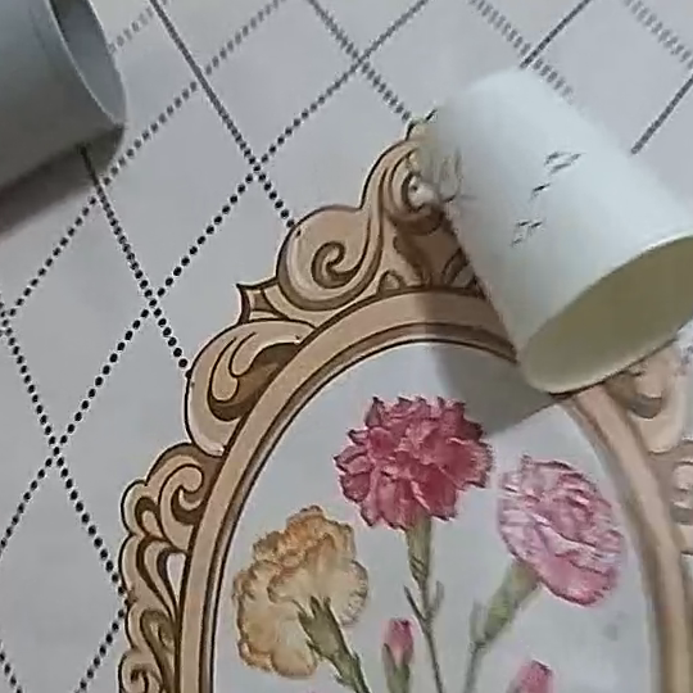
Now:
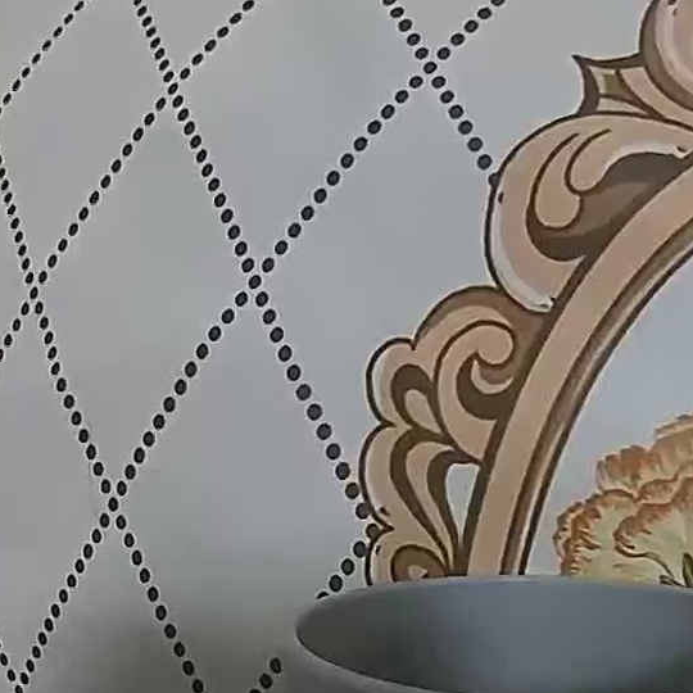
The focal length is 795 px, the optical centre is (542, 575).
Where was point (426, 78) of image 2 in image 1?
[150, 311]
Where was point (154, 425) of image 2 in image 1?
[0, 546]
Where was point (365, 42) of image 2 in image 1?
[116, 288]
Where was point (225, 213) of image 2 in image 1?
[38, 408]
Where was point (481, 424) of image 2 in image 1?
[185, 528]
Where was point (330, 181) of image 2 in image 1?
[97, 384]
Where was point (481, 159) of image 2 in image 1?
[181, 362]
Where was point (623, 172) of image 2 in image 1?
[263, 358]
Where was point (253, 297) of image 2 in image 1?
[55, 461]
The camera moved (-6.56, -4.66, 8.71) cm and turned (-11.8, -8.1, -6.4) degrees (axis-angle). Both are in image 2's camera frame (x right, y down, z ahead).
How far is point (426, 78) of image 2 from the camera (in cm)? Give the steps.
Same point in image 1: (150, 311)
Lens distortion: too large to triangulate
Depth ≈ 15.3 cm
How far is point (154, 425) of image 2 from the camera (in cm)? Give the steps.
Same point in image 1: (0, 546)
Lens distortion: too large to triangulate
Depth ≈ 16.8 cm
